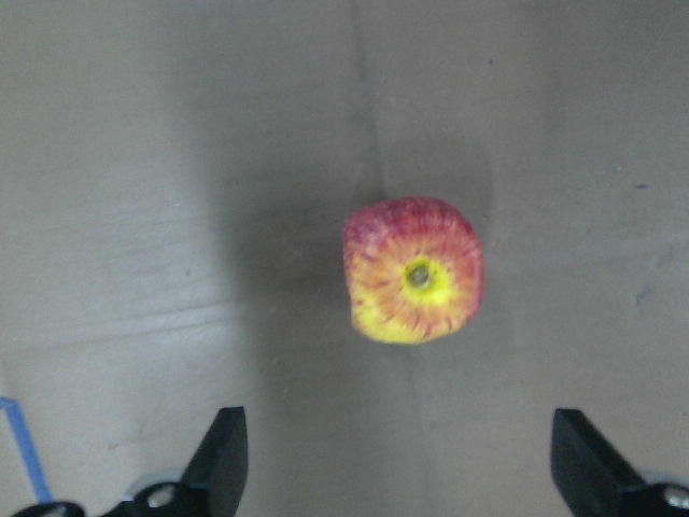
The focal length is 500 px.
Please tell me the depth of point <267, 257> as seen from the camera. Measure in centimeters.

27.9 centimeters

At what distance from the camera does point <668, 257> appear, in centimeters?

28.5 centimeters

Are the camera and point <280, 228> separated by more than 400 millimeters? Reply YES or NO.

NO

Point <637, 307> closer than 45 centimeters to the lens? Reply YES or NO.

YES

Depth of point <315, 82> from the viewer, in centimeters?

26.2 centimeters

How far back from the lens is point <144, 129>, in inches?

10.4 inches

